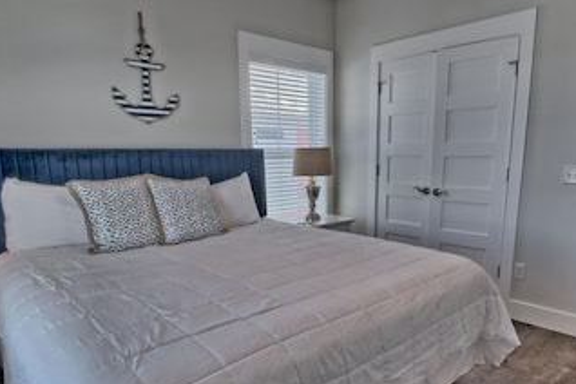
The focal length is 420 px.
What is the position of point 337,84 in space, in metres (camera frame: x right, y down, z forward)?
(0.52, -1.04, 4.32)

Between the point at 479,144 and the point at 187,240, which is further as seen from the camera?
the point at 479,144

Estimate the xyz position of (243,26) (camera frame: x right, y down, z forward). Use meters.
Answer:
(-0.34, -1.31, 3.62)

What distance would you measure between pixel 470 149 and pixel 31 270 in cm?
299

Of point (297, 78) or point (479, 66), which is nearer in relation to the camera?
point (479, 66)

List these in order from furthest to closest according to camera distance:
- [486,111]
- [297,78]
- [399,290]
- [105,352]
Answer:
[297,78]
[486,111]
[399,290]
[105,352]

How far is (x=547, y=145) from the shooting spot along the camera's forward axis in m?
2.84

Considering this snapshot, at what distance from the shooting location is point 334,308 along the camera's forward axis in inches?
57.2

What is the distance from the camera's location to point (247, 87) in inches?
143

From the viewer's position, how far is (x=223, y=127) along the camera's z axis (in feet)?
11.6

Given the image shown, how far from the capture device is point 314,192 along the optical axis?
3765 millimetres

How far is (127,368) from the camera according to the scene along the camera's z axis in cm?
108

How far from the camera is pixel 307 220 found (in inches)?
145

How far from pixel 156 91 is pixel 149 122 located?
8.9 inches

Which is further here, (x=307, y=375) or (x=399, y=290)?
(x=399, y=290)

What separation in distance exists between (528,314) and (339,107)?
2.56 meters

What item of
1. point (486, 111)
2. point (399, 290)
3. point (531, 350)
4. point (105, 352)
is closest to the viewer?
point (105, 352)

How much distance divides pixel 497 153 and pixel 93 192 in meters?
2.77

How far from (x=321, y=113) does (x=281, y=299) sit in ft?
9.91

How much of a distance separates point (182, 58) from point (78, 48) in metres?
0.70

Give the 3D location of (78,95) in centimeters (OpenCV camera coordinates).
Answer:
(-132, -59, 286)

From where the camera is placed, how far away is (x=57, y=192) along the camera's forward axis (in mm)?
2534

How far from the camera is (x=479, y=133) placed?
10.5 feet
